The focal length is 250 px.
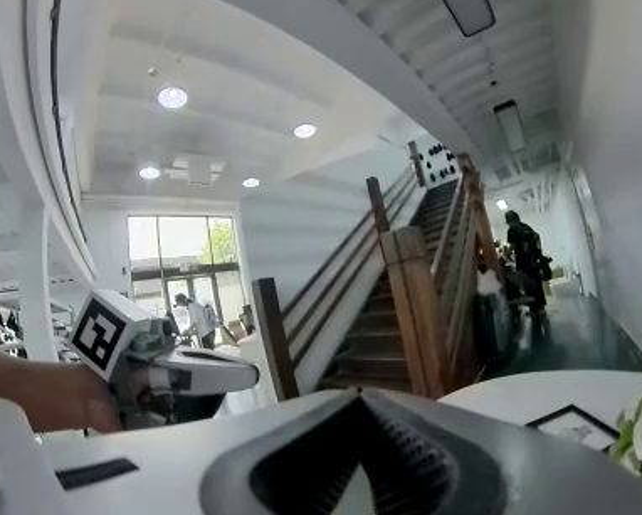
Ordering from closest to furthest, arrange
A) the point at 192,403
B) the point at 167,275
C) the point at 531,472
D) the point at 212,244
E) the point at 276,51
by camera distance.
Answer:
1. the point at 531,472
2. the point at 192,403
3. the point at 276,51
4. the point at 167,275
5. the point at 212,244

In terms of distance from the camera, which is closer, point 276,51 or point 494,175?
point 276,51

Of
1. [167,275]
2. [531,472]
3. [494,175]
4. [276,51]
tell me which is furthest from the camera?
[167,275]

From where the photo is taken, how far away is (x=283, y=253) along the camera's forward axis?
96.52 inches

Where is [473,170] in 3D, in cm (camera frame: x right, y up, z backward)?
(182.4, 108.9, -265.0)

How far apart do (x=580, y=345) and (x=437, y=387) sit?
2.02 metres

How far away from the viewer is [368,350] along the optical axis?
2282mm

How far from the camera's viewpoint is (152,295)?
182.46 inches

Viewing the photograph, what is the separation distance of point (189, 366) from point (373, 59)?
1.82 meters

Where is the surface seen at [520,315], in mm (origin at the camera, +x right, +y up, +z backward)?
(2721, -807, -2769)

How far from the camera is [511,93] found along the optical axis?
5.979 feet

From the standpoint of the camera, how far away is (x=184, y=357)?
0.792 feet

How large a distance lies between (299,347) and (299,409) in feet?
7.35

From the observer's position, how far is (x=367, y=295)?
2.95m

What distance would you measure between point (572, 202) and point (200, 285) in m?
6.66

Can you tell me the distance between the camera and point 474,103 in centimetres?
202.1

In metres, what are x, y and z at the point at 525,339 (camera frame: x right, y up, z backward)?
(2.289, -0.938, -2.212)

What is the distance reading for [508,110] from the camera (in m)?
1.65

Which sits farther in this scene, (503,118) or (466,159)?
(466,159)

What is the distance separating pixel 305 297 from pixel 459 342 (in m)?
1.44

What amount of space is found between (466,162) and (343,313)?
2.32 metres

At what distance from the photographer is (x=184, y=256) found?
16.556 feet

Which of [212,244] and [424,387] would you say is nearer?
[424,387]
